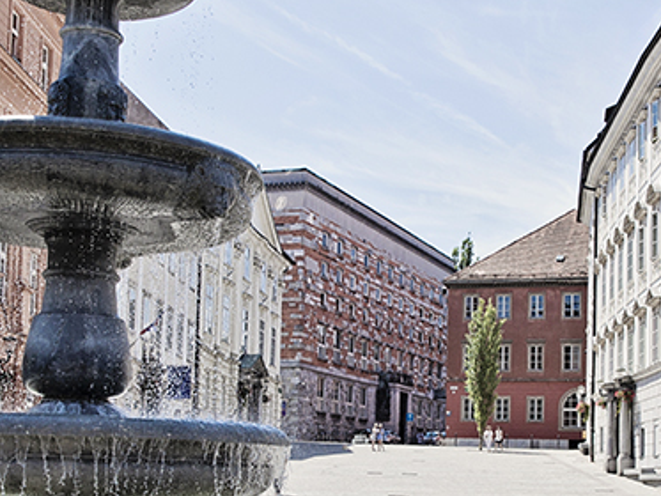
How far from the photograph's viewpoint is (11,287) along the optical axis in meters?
33.1

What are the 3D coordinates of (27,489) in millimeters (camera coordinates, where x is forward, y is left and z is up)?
(5797, 1419, -1139)

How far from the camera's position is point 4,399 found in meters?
31.6

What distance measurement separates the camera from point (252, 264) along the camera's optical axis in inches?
2702

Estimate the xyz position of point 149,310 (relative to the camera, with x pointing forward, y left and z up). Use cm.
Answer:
(4712, 680, -243)

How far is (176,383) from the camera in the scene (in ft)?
151

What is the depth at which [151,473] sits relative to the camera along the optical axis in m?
5.71

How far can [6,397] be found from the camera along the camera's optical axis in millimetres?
31570

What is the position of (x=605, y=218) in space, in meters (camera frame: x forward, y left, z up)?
(60.47, -13.48, 1.40)

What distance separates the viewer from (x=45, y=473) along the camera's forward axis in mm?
5671

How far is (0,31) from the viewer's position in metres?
34.5

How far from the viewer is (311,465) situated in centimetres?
4827

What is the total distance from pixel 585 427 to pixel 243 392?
19.8m
